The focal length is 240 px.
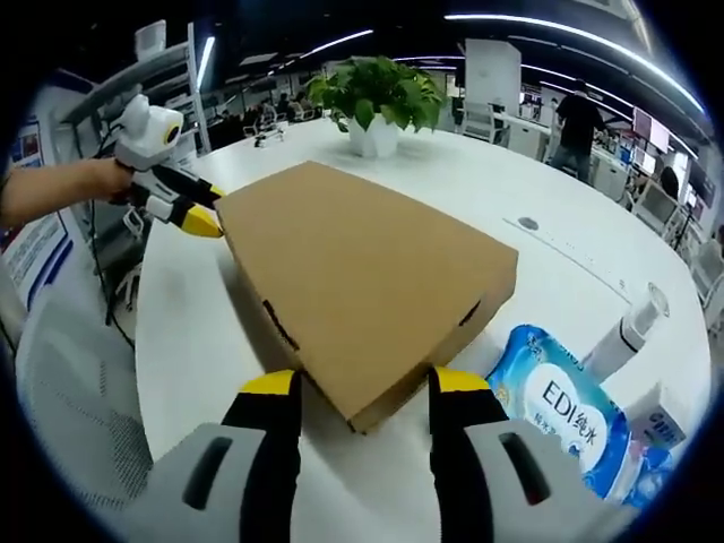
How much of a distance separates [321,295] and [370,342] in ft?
0.124

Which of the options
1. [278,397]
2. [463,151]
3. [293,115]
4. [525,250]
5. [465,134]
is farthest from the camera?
[293,115]

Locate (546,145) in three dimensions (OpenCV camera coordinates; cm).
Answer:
(216.7, -143.5, 189.8)

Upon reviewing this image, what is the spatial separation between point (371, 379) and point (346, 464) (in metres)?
0.104

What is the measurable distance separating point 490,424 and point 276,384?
86mm

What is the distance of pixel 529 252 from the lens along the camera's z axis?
0.919 feet

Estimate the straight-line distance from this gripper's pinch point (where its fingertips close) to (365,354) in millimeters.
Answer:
37

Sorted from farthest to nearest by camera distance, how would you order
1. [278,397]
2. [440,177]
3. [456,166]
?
1. [456,166]
2. [440,177]
3. [278,397]

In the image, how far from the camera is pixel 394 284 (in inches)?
4.92

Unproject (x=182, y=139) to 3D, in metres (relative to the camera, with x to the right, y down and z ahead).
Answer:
(-1.591, -1.127, 1.424)

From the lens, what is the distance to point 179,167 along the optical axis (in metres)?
0.222

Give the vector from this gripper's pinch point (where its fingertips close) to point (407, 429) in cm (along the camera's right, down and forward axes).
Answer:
(2.2, 6.5, 1.7)

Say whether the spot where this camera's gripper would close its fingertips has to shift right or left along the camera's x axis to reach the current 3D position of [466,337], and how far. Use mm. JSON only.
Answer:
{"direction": "right", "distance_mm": 48}

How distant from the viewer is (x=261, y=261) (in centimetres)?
14.9

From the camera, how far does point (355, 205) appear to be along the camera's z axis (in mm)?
192

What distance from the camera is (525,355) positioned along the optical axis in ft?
0.453

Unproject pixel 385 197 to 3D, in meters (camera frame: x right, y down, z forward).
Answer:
(0.019, -0.060, 0.199)

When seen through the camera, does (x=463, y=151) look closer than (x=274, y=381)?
No

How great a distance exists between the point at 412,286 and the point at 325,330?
50 mm

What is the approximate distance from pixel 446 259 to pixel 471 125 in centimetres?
339.6

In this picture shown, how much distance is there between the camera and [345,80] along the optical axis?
1.352 ft

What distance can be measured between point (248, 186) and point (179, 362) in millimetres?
224

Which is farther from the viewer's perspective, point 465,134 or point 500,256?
point 465,134

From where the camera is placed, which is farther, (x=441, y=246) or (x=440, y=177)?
(x=440, y=177)

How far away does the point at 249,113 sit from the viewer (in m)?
4.631

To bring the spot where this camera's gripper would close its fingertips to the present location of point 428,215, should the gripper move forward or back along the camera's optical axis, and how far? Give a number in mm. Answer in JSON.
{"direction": "forward", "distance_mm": 45}

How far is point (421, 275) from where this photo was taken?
0.420 feet
